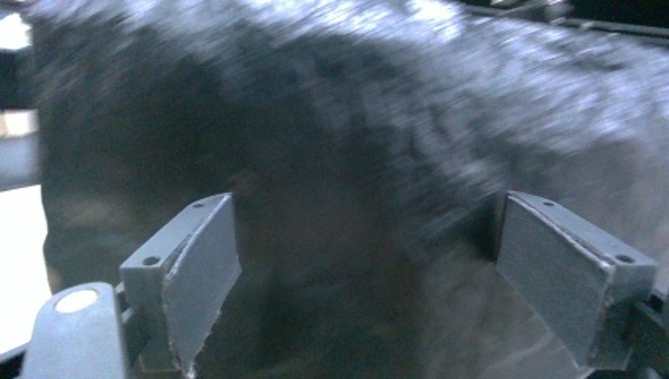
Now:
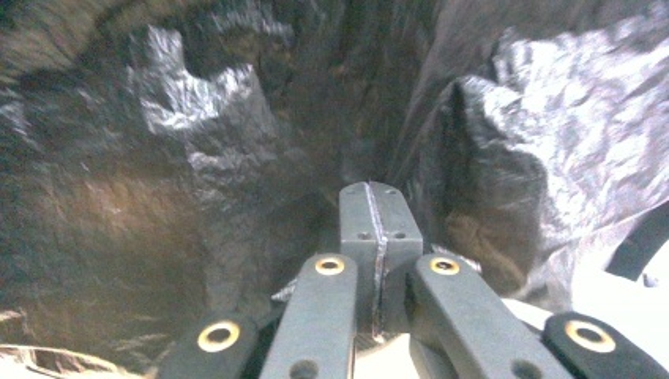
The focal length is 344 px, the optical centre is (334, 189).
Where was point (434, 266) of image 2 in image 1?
on the gripper
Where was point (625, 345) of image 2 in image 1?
on the gripper
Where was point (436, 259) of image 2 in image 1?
on the gripper
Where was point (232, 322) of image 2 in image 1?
on the gripper
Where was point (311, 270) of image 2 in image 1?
on the gripper
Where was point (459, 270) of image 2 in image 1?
on the gripper
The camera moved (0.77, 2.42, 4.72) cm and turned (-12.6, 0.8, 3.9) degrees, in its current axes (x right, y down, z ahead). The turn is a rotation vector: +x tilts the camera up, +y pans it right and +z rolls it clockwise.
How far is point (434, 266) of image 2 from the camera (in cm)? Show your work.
In image 1: it moves with the camera, so can't triangulate
Depth ≈ 7.0 cm
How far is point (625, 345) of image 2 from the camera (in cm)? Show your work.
In image 1: it moves with the camera, so can't triangulate
Depth ≈ 5.2 cm
